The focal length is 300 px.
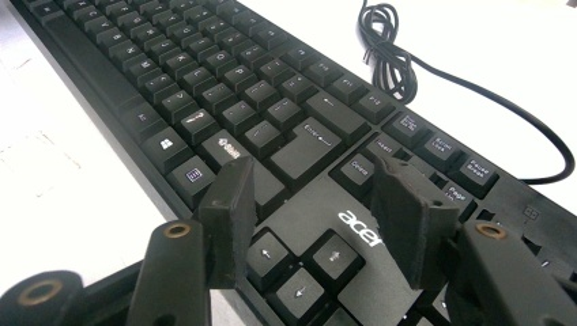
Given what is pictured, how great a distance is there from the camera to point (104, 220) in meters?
0.138

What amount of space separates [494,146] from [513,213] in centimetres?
6.4

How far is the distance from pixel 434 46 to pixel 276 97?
154mm

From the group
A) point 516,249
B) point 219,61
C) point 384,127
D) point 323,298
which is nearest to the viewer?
point 516,249

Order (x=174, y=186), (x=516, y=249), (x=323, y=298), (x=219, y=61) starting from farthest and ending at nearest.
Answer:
(x=219, y=61) > (x=174, y=186) > (x=323, y=298) > (x=516, y=249)

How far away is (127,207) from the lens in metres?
0.143

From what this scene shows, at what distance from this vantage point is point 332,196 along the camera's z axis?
0.433 feet

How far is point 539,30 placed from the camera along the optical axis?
0.263 m

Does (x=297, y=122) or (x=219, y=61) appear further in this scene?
(x=219, y=61)

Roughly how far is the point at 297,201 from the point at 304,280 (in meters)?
0.034

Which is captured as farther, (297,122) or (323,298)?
(297,122)

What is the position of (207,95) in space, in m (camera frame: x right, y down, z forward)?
(-0.044, -0.037, 0.162)

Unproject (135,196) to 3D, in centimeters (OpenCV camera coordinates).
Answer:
(-7.6, 1.6, 14.7)

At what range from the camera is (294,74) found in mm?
177

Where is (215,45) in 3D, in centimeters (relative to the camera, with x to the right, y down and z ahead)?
(-4.6, -7.6, 19.0)

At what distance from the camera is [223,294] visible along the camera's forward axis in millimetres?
111

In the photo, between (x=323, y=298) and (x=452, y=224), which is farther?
(x=323, y=298)

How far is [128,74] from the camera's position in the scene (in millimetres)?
174

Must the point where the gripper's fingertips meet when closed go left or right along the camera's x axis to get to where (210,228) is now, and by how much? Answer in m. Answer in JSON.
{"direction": "left", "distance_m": 0.028}

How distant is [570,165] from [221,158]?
154 millimetres

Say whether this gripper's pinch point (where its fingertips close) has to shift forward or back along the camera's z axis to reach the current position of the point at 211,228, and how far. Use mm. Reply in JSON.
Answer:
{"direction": "back", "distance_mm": 41}

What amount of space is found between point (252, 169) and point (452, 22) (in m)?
0.262

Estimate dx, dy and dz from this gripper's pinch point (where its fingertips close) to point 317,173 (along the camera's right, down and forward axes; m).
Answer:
(0.005, -0.004, 0.027)

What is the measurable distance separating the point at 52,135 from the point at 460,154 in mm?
220

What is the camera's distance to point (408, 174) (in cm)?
8.5

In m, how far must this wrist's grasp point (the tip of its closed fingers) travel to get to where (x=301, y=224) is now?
0.021

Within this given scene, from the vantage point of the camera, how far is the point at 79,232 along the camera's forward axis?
0.134 m
